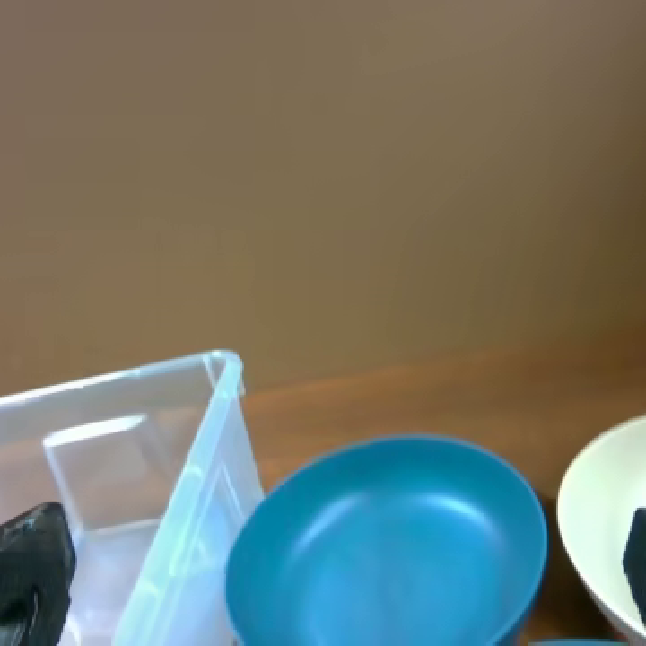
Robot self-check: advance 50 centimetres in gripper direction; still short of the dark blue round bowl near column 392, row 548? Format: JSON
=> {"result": false}
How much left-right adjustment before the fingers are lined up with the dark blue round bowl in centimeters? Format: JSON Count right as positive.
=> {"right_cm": 1.8}
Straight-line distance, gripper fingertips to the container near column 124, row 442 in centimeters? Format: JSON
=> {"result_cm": 42.9}
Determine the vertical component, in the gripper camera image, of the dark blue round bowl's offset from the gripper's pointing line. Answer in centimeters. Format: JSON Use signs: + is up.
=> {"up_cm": -24.2}
